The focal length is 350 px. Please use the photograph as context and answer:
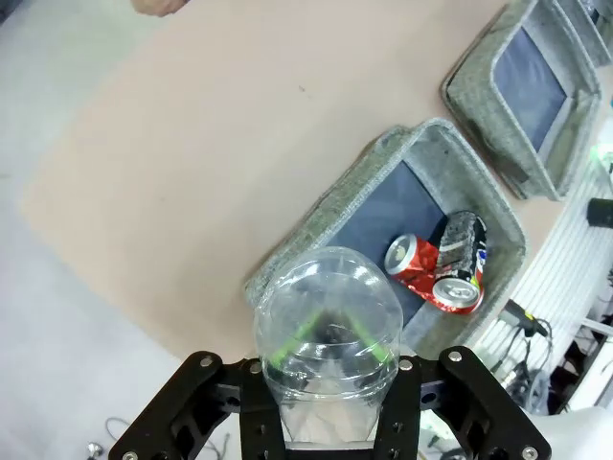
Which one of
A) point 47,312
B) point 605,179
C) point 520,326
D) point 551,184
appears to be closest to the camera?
point 551,184

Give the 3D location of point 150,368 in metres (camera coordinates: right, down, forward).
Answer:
(-0.519, 0.438, 1.006)

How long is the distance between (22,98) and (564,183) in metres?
1.520

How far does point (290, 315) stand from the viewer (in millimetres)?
116

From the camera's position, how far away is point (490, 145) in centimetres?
40.7

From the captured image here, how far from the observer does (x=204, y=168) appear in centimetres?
35.6

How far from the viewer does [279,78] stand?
0.364 metres

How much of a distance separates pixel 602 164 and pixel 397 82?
0.755m

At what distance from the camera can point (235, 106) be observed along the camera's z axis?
35.7 cm

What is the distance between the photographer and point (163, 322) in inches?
14.17

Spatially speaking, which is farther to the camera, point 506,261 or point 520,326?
point 520,326

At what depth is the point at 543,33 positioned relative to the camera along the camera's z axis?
0.425m

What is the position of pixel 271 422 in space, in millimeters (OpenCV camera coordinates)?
(-10, 52, 87)

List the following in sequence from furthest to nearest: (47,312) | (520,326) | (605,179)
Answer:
(47,312) → (605,179) → (520,326)

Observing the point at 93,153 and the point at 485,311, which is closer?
the point at 93,153

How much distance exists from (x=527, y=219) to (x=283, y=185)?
37.4 centimetres

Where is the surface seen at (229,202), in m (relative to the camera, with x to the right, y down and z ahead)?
(-0.085, -0.035, 0.366)

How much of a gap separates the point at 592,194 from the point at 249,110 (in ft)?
2.882

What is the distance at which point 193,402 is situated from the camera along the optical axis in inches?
3.82

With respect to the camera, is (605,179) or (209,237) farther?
(605,179)

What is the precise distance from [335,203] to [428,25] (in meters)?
0.291

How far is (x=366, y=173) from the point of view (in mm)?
360

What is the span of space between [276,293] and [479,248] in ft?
1.072
